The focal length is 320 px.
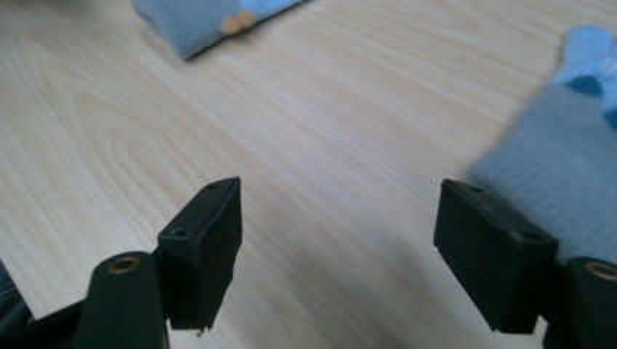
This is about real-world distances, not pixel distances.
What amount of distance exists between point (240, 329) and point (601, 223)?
12.8cm

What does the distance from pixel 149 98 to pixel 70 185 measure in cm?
5.7

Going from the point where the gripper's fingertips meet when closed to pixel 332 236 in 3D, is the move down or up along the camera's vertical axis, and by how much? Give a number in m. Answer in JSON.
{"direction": "down", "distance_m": 0.018}

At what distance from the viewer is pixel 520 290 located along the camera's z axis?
6.5cm

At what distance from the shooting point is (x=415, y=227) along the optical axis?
124 mm

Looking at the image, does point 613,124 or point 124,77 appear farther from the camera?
point 124,77

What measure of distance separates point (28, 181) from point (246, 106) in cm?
11.1

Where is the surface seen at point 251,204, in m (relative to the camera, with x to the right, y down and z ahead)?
(-0.024, 0.013, 0.136)

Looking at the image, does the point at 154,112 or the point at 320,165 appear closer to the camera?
the point at 320,165

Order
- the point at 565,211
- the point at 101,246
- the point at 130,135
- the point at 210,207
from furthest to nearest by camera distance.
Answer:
the point at 130,135
the point at 101,246
the point at 565,211
the point at 210,207

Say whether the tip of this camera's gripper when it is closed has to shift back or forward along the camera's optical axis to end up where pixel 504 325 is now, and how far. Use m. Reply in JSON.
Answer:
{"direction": "back", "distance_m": 0.045}

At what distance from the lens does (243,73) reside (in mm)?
171

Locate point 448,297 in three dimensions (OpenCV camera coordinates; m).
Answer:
(0.050, 0.044, 0.112)

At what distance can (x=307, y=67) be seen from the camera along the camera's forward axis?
0.17 m

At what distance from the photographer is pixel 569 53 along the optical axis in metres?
0.15

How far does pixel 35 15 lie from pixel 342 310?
0.887ft

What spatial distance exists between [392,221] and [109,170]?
0.434 ft

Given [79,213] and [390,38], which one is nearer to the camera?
[79,213]

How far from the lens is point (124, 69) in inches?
7.12

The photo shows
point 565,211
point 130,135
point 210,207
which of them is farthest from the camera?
point 130,135

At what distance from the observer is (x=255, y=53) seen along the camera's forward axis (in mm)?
176

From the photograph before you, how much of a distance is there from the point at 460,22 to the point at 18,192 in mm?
240

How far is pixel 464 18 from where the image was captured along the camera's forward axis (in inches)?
6.78

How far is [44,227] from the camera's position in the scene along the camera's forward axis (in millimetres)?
140

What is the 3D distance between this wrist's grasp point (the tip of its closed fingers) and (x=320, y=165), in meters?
0.03

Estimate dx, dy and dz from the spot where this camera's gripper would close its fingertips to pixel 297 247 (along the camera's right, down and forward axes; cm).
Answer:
(-1.3, 2.3, 1.3)

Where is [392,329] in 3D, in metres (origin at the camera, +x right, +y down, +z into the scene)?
(0.029, 0.054, 0.110)
